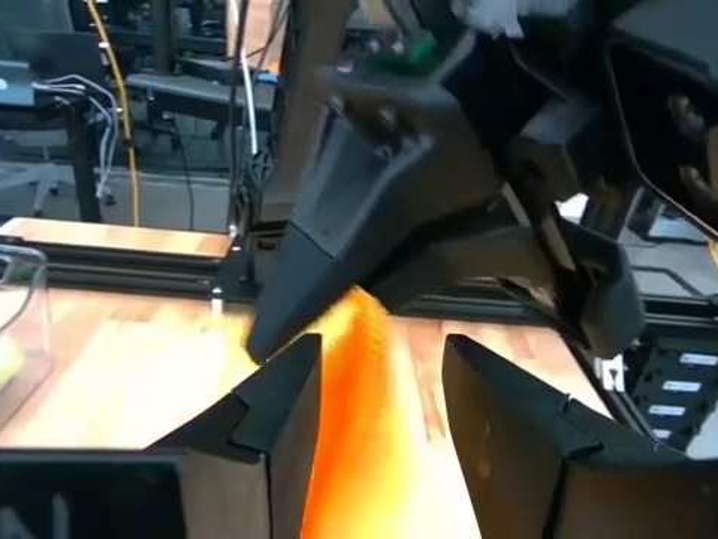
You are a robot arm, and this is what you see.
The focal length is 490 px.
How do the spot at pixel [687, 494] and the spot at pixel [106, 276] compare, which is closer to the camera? the spot at pixel [687, 494]
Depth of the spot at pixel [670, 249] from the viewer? about 278.6 cm
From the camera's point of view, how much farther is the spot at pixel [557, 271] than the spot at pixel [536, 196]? about 2.2 cm
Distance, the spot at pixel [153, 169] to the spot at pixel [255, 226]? about 256.7 cm
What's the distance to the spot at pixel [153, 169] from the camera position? about 278.9 cm
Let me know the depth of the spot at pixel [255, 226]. about 52.7 cm
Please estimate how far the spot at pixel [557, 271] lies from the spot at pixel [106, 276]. about 55.7 cm
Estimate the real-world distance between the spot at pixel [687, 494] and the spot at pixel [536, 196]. about 9.8 cm
